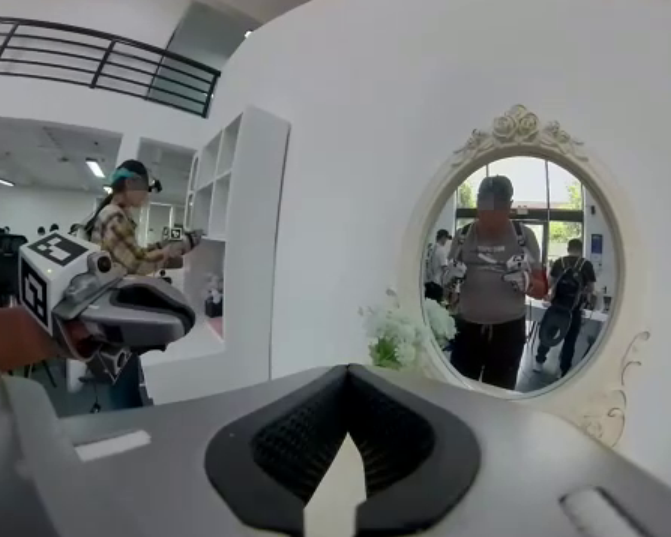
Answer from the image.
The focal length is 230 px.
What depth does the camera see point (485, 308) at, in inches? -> 18.9 in
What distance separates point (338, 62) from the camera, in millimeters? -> 808 mm
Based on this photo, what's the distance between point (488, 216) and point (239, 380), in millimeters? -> 1289 mm
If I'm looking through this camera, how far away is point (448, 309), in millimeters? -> 548 mm
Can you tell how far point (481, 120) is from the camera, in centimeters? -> 43.8 cm
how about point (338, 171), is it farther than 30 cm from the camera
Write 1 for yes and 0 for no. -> 1
